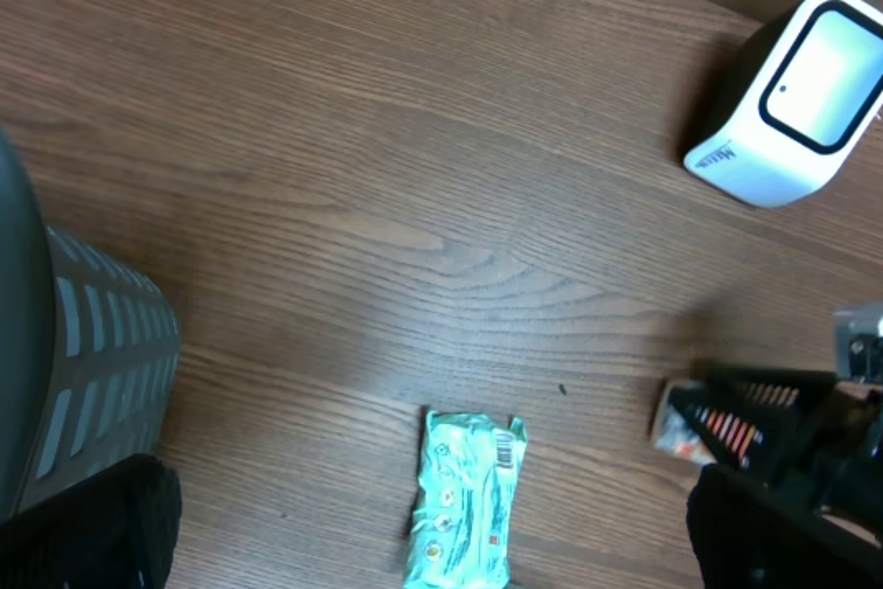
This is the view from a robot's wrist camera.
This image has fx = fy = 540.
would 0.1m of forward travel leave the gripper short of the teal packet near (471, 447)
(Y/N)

Y

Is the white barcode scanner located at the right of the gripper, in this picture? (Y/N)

Y

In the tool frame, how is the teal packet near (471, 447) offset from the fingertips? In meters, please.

0.030 right, 0.184 down, 0.217 forward

